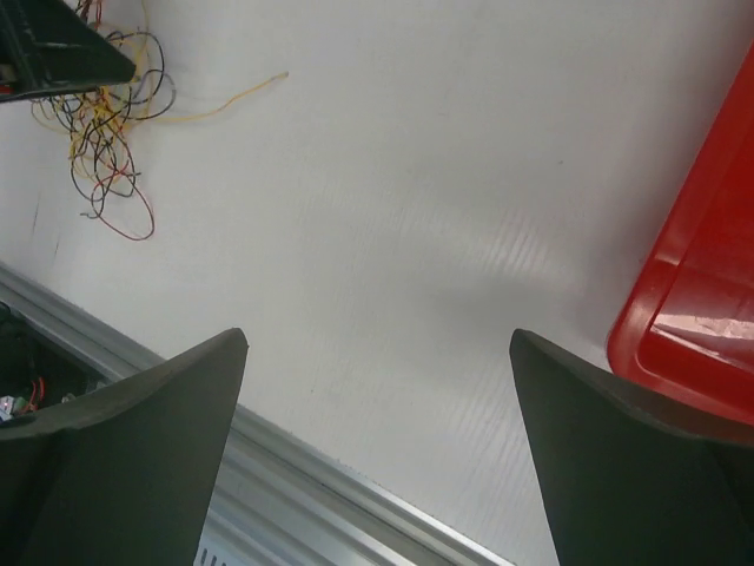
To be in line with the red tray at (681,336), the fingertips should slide 17.8 cm right.
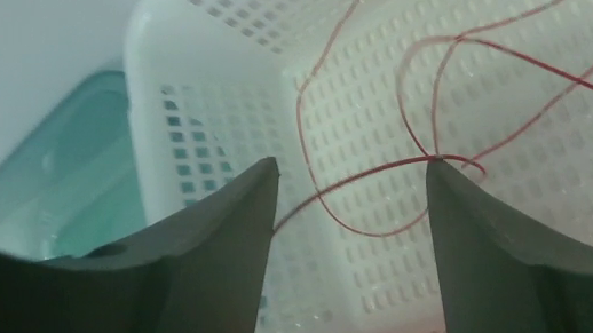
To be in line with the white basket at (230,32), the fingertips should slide 7.9 cm left.
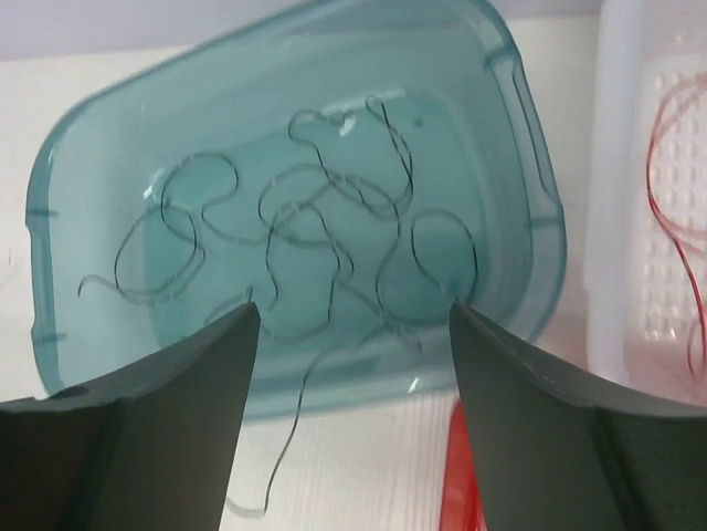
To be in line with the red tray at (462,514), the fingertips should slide 5.8 cm right.
